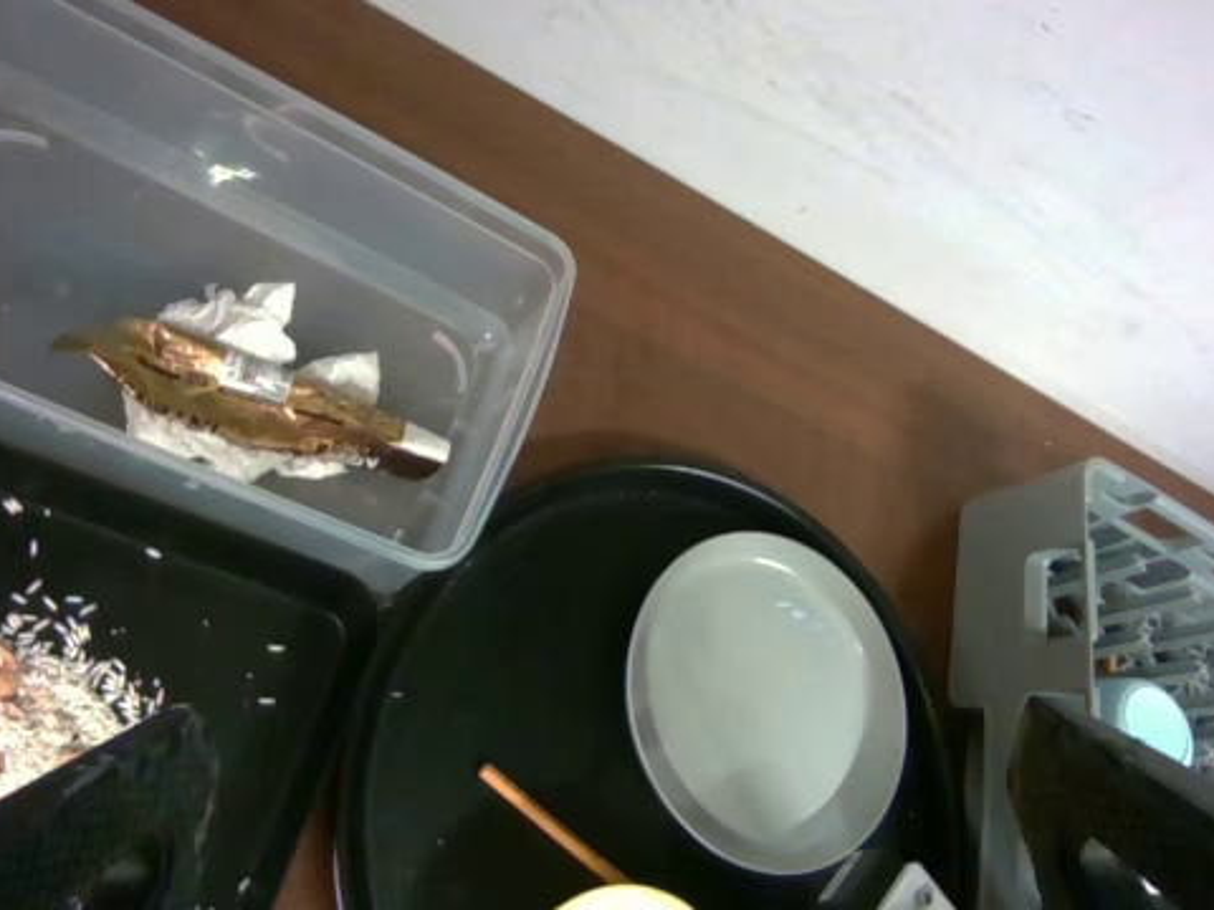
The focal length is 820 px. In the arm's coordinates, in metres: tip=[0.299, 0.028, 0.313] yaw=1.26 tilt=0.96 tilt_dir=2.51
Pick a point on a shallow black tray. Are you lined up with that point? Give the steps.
Shallow black tray: pixel (494, 686)
Going straight down, the gripper lands at: (314, 812)
Error right in the picture ≈ 0.080 m
Error up in the picture ≈ 0.062 m
Picture right, in the arm's axes = (cos(yaw), sin(yaw)) = (cos(1.26), sin(1.26)) = (0.306, 0.952)
Picture up, in the arm's axes = (-sin(yaw), cos(yaw)) = (-0.952, 0.306)
Move = error right × picture right + error up × picture up = 0.080 × (0.306, 0.952) + 0.062 × (-0.952, 0.306) = (-0.035, 0.095) m
New position = tip + move = (0.299, 0.028) + (-0.035, 0.095) = (0.264, 0.123) m
Distance to move = √((-0.035)² + 0.095²) = 0.101 m
Lined up (within 0.02 m)? 0.101 ≥ 0.02, so no
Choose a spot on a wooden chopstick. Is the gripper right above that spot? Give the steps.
Wooden chopstick: pixel (494, 774)
Going straight down, the gripper lands at: (314, 812)
Error right in the picture ≈ 0.083 m
Error up in the picture ≈ 0.020 m
Picture right, in the arm's axes = (cos(yaw), sin(yaw)) = (cos(1.26), sin(1.26)) = (0.306, 0.952)
Picture up, in the arm's axes = (-sin(yaw), cos(yaw)) = (-0.952, 0.306)
Move = error right × picture right + error up × picture up = 0.083 × (0.306, 0.952) + 0.020 × (-0.952, 0.306) = (0.006, 0.085) m
New position = tip + move = (0.299, 0.028) + (0.006, 0.085) = (0.305, 0.113) m
Distance to move = √(0.006² + 0.085²) = 0.085 m
Lined up (within 0.02 m)? 0.085 ≥ 0.02, so no
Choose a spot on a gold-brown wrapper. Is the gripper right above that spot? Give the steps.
Gold-brown wrapper: pixel (196, 380)
Going straight down, the gripper lands at: (314, 812)
Error right in the picture ≈ -0.083 m
Error up in the picture ≈ 0.175 m
Picture right, in the arm's axes = (cos(yaw), sin(yaw)) = (cos(1.26), sin(1.26)) = (0.306, 0.952)
Picture up, in the arm's axes = (-sin(yaw), cos(yaw)) = (-0.952, 0.306)
Move = error right × picture right + error up × picture up = -0.083 × (0.306, 0.952) + 0.175 × (-0.952, 0.306) = (-0.192, -0.025) m
New position = tip + move = (0.299, 0.028) + (-0.192, -0.025) = (0.107, 0.003) m
Distance to move = √((-0.192)² + (-0.025)²) = 0.194 m
Lined up (within 0.02 m)? 0.194 ≥ 0.02, so no
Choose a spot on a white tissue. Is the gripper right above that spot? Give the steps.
White tissue: pixel (241, 319)
Going straight down, the gripper lands at: (314, 812)
Error right in the picture ≈ -0.071 m
Error up in the picture ≈ 0.209 m
Picture right, in the arm's axes = (cos(yaw), sin(yaw)) = (cos(1.26), sin(1.26)) = (0.306, 0.952)
Picture up, in the arm's axes = (-sin(yaw), cos(yaw)) = (-0.952, 0.306)
Move = error right × picture right + error up × picture up = -0.071 × (0.306, 0.952) + 0.209 × (-0.952, 0.306) = (-0.221, -0.004) m
New position = tip + move = (0.299, 0.028) + (-0.221, -0.004) = (0.078, 0.024) m
Distance to move = √((-0.221)² + (-0.004)²) = 0.221 m
Lined up (within 0.02 m)? 0.221 ≥ 0.02, so no
